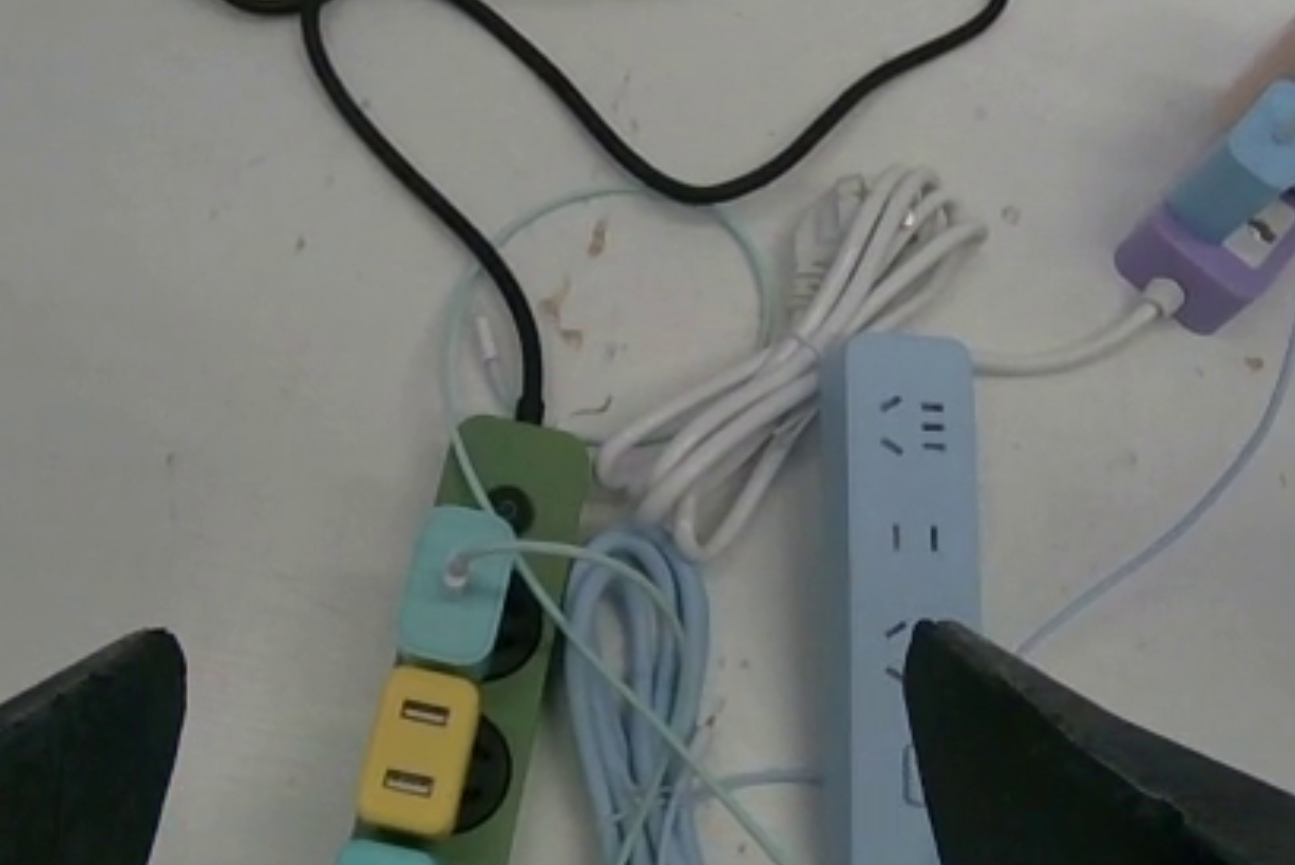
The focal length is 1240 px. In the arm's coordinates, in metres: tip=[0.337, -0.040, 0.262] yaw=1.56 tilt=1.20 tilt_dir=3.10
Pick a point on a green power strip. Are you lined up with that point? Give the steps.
Green power strip: pixel (536, 470)
Where the gripper would land if it went straight down: (512, 793)
Error right in the image ≈ 0.005 m
Error up in the image ≈ 0.099 m
Image right, in the arm's axes = (cos(yaw), sin(yaw)) = (cos(1.56), sin(1.56)) = (0.011, 1.000)
Image up, in the arm's axes = (-sin(yaw), cos(yaw)) = (-1.000, 0.011)
Move = error right × image right + error up × image up = 0.005 × (0.011, 1.000) + 0.099 × (-1.000, 0.011) = (-0.099, 0.006) m
New position = tip + move = (0.337, -0.040) + (-0.099, 0.006) = (0.238, -0.034) m
Distance to move = √((-0.099)² + 0.006²) = 0.099 m
Lined up (within 0.02 m)? 0.099 ≥ 0.02, so no
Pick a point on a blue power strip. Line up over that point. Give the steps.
Blue power strip: pixel (894, 391)
Where the gripper would land if it went straight down: (512, 793)
Error right in the image ≈ 0.117 m
Error up in the image ≈ 0.121 m
Image right, in the arm's axes = (cos(yaw), sin(yaw)) = (cos(1.56), sin(1.56)) = (0.011, 1.000)
Image up, in the arm's axes = (-sin(yaw), cos(yaw)) = (-1.000, 0.011)
Move = error right × image right + error up × image up = 0.117 × (0.011, 1.000) + 0.121 × (-1.000, 0.011) = (-0.120, 0.118) m
New position = tip + move = (0.337, -0.040) + (-0.120, 0.118) = (0.217, 0.078) m
Distance to move = √((-0.120)² + 0.118²) = 0.168 m
Already lined up (within 0.02 m)? 0.168 ≥ 0.02, so no
